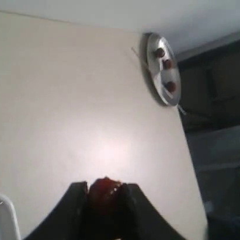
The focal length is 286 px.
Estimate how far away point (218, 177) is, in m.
1.96
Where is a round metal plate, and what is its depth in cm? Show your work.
Position in the image: (163, 69)
Opposite edges: (154, 33), (172, 105)
Size in pixels = √((172 − 154)² + (105 − 33)²) = 74 px
Actual size ≈ 20.2 cm
Depth = focal length × actual size ÷ size in pixels = 286 × 20.2 ÷ 74 = 78.1 cm
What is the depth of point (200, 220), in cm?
80.5
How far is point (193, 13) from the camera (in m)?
0.74
